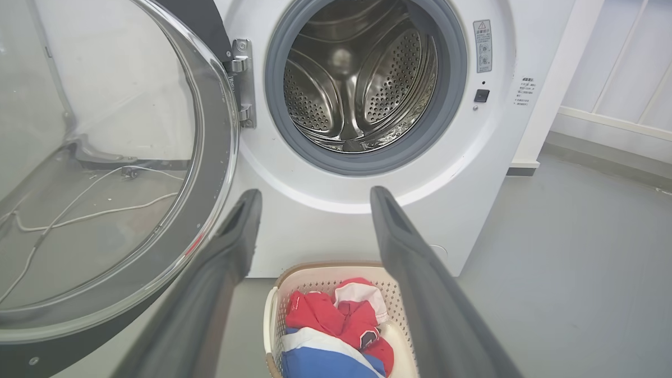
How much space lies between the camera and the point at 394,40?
0.73 m

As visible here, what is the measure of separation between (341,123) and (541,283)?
2.387ft

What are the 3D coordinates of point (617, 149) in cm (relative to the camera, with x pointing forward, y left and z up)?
(141.8, -150.9, 21.0)

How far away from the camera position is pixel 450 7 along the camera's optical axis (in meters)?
0.40

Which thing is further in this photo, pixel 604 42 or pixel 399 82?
pixel 604 42

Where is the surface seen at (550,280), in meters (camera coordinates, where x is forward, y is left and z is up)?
(0.764, -0.596, -0.254)

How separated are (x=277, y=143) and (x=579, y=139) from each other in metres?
1.82

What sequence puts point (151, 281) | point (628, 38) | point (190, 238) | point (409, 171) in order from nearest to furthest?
point (151, 281) → point (190, 238) → point (409, 171) → point (628, 38)

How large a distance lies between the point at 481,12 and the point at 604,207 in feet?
3.82

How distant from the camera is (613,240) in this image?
3.017 ft

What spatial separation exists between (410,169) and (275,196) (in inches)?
10.74

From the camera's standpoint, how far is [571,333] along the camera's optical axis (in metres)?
0.63

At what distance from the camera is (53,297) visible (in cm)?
23.4

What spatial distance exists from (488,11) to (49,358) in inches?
27.46

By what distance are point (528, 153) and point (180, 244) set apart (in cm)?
141.7

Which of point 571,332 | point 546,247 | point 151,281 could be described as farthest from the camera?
point 546,247

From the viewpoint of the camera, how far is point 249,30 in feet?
1.30

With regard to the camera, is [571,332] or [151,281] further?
[571,332]

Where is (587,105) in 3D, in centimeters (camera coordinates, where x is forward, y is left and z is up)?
(145.6, -137.8, 45.6)

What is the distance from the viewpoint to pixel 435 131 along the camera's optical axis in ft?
1.67

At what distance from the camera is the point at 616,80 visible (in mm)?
1329

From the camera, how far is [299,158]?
516 mm

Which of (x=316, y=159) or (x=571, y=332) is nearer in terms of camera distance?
(x=316, y=159)
